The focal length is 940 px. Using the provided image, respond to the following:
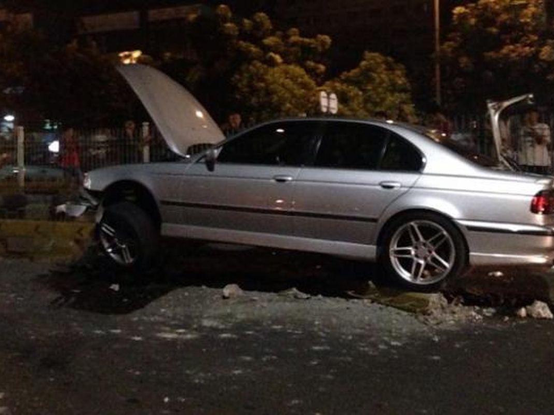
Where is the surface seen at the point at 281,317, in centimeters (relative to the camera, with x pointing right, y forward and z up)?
(4, 709, -83)

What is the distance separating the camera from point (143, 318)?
278 inches

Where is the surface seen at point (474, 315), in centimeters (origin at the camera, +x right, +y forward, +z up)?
(152, 725, -83)

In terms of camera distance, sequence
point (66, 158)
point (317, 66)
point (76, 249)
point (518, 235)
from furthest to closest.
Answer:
point (317, 66), point (66, 158), point (76, 249), point (518, 235)

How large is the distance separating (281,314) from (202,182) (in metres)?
1.50

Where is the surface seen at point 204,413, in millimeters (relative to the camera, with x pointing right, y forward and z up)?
(-375, 4841, -1063)

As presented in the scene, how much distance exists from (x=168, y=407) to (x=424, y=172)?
129 inches

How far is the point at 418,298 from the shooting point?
23.6 ft

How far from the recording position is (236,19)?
29.1 metres

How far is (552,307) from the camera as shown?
24.8ft

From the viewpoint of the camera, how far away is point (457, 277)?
747 cm

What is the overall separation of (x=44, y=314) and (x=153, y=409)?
2.57m

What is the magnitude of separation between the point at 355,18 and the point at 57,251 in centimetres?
5068

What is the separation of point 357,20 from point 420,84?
85.6ft

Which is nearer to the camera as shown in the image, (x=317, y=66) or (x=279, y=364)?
(x=279, y=364)

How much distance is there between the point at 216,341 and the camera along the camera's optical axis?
6.37m

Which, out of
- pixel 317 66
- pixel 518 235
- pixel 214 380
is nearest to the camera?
pixel 214 380

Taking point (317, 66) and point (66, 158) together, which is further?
point (317, 66)

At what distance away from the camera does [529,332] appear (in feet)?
22.3

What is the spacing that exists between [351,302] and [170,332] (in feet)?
5.49

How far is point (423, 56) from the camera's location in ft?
130

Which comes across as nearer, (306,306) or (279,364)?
(279,364)

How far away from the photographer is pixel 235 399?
5088mm
